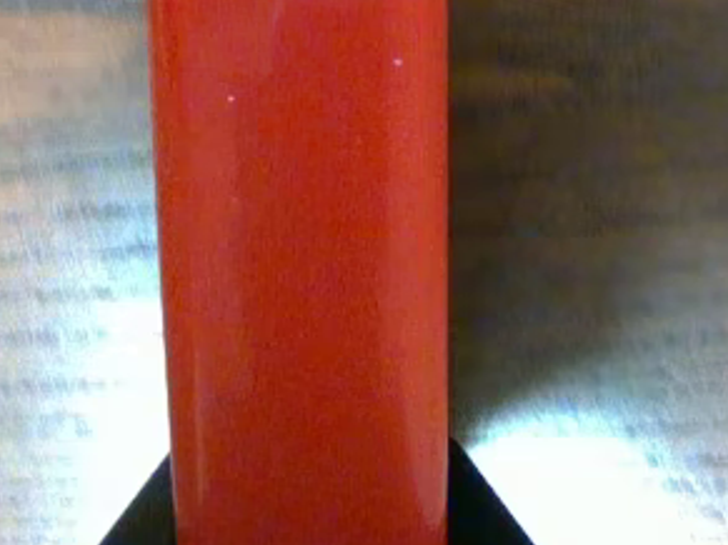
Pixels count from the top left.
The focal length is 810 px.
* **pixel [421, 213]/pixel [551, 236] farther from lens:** pixel [551, 236]
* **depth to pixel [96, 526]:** 115 millimeters
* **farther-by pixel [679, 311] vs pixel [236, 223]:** 30 millimeters
